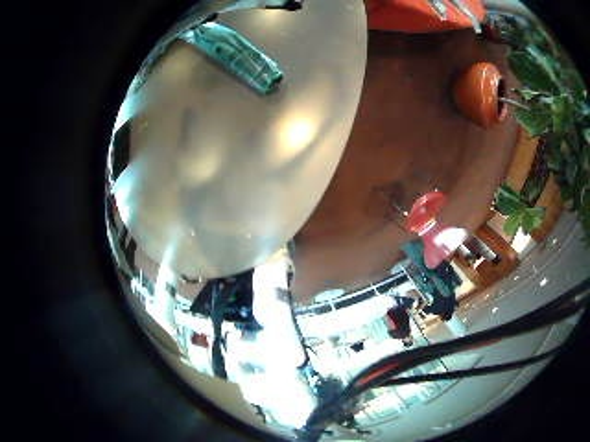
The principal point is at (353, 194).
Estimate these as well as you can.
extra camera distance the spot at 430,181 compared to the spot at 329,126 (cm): 139
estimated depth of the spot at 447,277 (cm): 165
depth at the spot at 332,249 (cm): 161
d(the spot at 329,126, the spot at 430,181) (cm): 170
